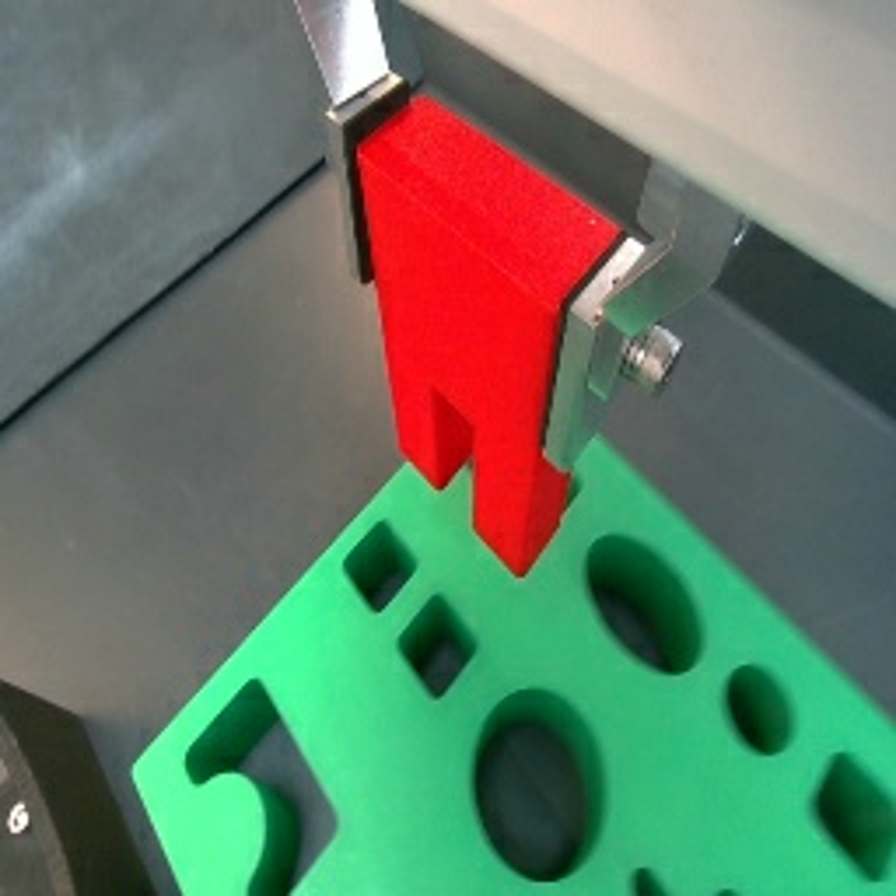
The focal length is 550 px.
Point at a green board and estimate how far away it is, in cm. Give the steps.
Position in the image: (712, 747)
Edges: (222, 670), (834, 670)
Apparent size = 834 − 222 = 612 px
Actual size ≈ 25.4 cm
Distance = focal length × actual size / apparent size = 550 × 25.4 / 612 = 22.8 cm
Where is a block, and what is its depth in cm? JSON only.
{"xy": [481, 260], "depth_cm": 11.7}
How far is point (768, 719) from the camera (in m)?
0.23
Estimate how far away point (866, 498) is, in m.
0.30
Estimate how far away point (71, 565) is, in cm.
31.8
